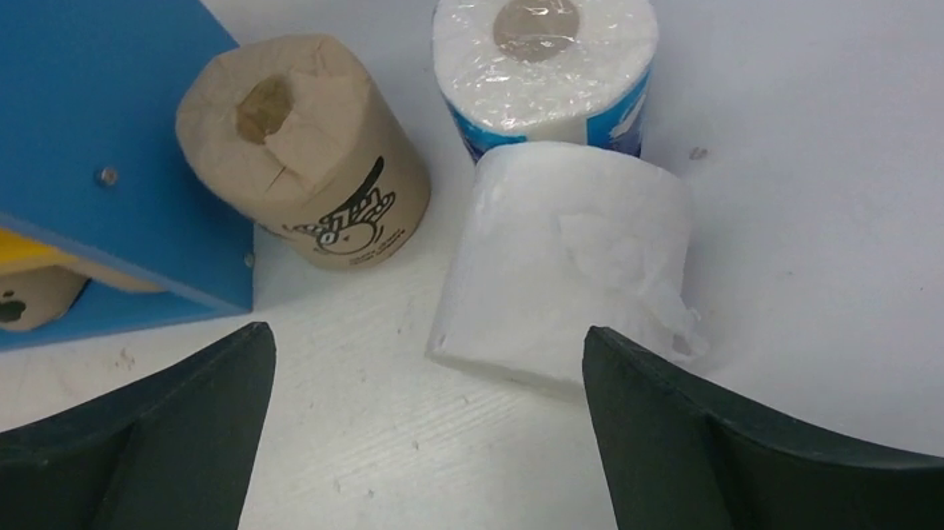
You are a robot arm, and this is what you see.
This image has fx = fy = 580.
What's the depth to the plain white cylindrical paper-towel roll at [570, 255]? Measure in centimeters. approximately 23.4cm
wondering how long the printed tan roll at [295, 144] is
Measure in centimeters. approximately 14.5cm
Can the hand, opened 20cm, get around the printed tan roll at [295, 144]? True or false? true
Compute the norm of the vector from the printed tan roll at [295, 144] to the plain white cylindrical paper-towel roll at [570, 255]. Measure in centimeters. approximately 13.8cm
